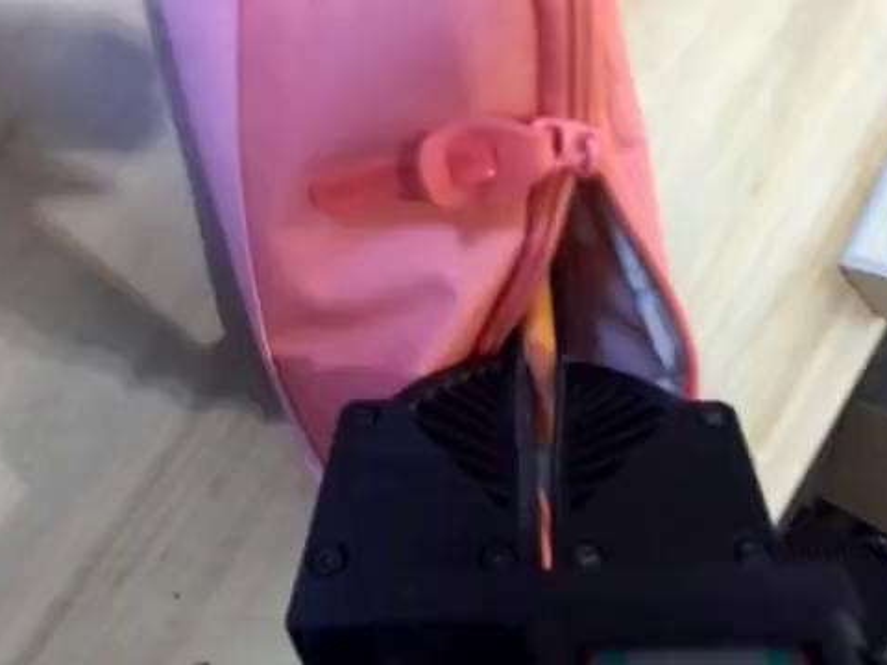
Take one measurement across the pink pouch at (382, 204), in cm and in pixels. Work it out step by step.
Real size ≈ 11.9 cm
Edge pixels: (224, 231), (645, 160)
Apparent size = √((645 − 224)² + (231 − 160)²) = 427 px
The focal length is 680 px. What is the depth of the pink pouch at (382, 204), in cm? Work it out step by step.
Depth = focal length × real size ÷ apparent size = 680 × 11.9 ÷ 427 = 19.0 cm
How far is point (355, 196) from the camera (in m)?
0.185
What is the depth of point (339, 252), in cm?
18.9
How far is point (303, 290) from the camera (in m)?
0.192
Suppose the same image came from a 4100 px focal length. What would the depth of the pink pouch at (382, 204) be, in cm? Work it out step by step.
Depth = focal length × real size ÷ apparent size = 4100 × 11.9 ÷ 427 = 114.3 cm
